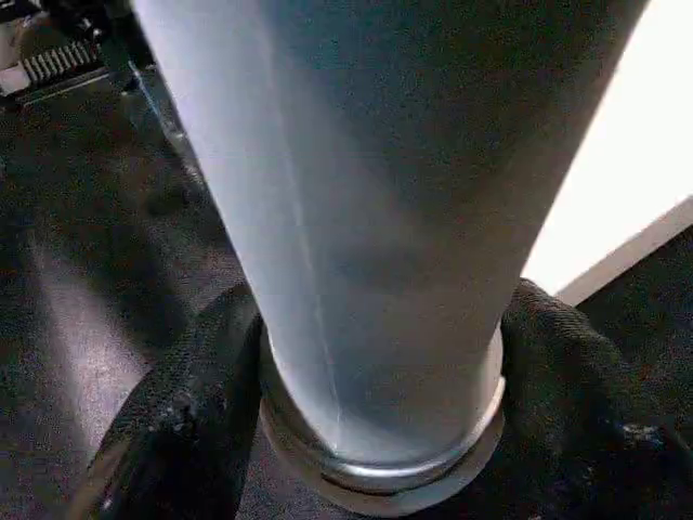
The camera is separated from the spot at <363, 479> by 8.7 cm.
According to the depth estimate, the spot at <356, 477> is 8.7 cm from the camera.
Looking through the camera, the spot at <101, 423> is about 14.5 cm away.
